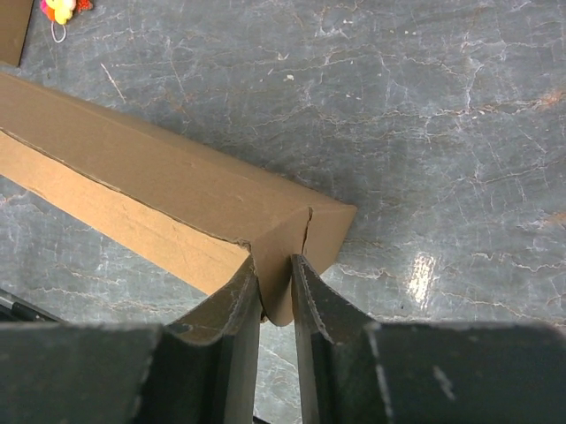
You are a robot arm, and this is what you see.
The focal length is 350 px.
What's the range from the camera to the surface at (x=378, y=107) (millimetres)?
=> The depth is 327 millimetres.
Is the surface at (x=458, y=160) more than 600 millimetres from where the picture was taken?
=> no
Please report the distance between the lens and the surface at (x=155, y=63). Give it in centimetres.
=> About 40.8 centimetres from the camera.
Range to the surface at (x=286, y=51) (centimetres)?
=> Maybe 35.7 centimetres.
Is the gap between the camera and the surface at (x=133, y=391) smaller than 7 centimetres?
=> yes
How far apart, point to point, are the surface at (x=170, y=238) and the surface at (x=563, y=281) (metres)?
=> My estimate is 0.308 metres.
